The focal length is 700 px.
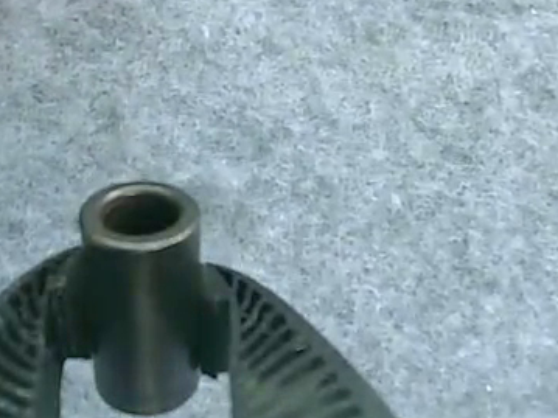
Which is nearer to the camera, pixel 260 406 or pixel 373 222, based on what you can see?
pixel 260 406

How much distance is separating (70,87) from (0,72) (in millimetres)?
18

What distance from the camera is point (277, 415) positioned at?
89mm

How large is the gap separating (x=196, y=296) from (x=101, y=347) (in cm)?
1.7

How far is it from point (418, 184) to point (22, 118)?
9.6cm

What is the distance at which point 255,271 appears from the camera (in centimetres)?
16.4

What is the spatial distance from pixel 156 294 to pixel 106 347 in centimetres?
1.4

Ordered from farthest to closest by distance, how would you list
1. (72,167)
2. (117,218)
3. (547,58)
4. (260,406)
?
(547,58), (72,167), (117,218), (260,406)

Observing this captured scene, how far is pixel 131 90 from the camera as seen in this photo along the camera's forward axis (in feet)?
0.556

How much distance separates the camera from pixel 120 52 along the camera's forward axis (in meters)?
0.172

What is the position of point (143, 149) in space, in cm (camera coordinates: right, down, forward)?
(-3.2, -1.4, 16.6)

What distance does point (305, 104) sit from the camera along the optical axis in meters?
0.174

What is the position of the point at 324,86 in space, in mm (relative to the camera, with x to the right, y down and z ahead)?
(11, -30, 176)

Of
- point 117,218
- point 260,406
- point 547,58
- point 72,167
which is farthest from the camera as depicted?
point 547,58

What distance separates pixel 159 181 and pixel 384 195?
0.175ft

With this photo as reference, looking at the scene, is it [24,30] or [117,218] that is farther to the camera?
[24,30]

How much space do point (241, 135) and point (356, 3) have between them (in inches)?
1.87

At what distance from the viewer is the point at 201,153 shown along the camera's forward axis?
168mm

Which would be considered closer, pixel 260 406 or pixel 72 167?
pixel 260 406

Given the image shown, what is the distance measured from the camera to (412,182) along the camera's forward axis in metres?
0.173

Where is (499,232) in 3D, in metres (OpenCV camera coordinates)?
(0.051, 0.005, 0.173)

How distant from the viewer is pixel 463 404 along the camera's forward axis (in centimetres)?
16.3

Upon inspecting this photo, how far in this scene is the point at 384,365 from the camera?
0.163 m
